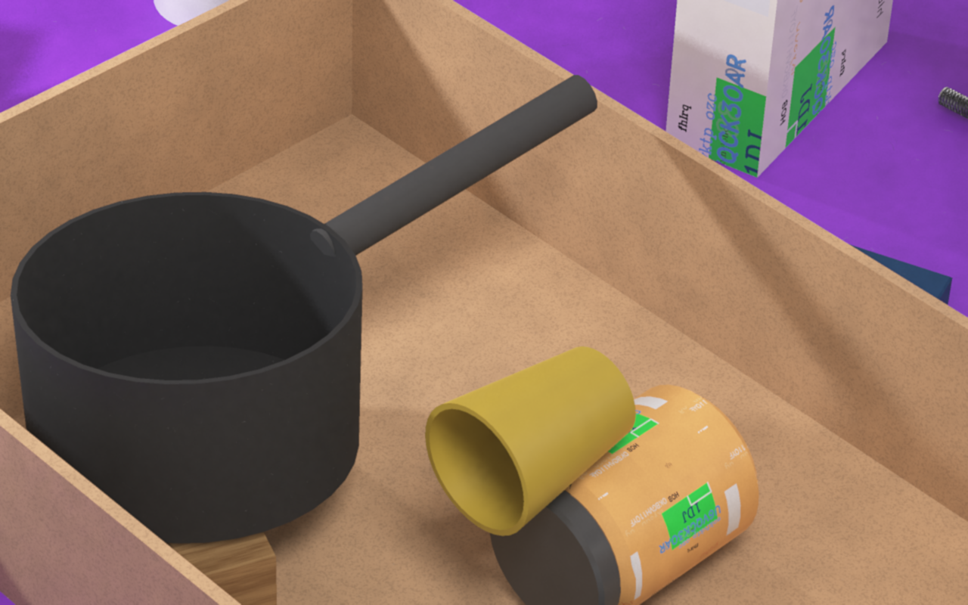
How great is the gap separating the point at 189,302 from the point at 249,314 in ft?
0.10

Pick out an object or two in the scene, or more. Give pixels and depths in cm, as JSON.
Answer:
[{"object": "jar", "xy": [638, 509], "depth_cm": 146.2}, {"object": "pot", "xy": [221, 320], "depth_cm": 159.3}]

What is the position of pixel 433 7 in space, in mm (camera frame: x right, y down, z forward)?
(-28, -165, 1715)

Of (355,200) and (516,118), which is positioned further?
(355,200)

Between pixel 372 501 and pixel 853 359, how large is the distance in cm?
25.8

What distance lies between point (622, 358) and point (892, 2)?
0.40m

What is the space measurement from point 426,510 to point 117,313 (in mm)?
188

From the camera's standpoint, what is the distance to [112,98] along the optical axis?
1664 mm

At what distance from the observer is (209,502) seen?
4.780 ft

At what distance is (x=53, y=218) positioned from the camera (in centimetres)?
167.8

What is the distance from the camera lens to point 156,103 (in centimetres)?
169.2

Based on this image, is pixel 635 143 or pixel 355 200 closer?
pixel 635 143

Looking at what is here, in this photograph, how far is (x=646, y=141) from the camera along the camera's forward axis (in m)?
1.63

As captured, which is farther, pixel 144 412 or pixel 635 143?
pixel 635 143

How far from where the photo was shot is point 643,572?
146.5 centimetres

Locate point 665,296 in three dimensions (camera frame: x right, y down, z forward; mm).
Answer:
(99, -4, 1675)

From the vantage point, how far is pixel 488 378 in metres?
1.65

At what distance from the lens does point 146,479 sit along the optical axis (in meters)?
1.45
